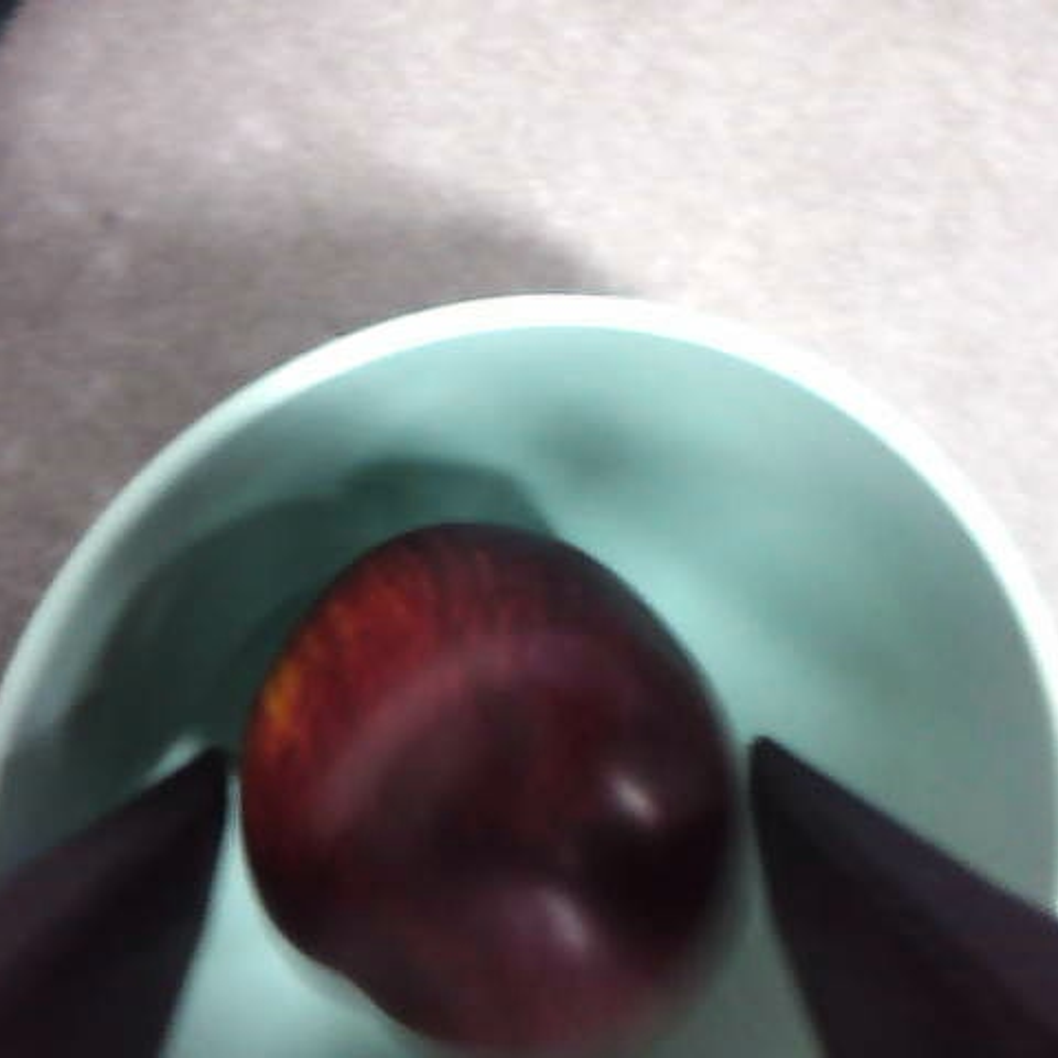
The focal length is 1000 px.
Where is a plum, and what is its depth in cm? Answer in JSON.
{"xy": [488, 772], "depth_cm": 9.7}
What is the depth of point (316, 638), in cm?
10.8
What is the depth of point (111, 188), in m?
0.15
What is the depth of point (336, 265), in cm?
15.7
